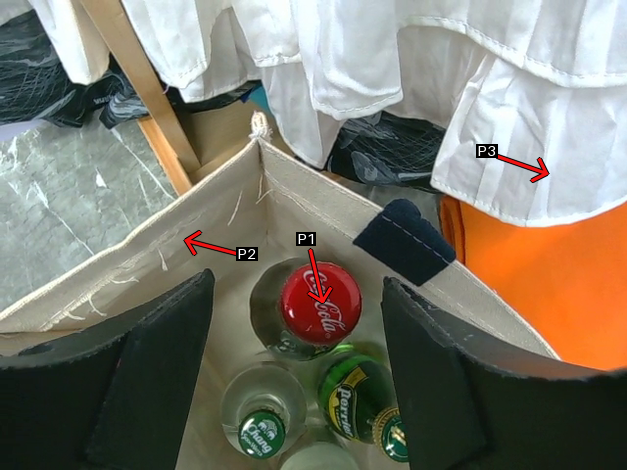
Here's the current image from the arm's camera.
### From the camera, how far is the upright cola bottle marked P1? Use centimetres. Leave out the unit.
12.4

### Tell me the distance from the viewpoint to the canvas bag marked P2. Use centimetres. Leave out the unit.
18.2

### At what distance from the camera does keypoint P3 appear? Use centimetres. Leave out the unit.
18.4

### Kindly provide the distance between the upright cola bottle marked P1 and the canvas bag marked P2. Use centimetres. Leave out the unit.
8.8

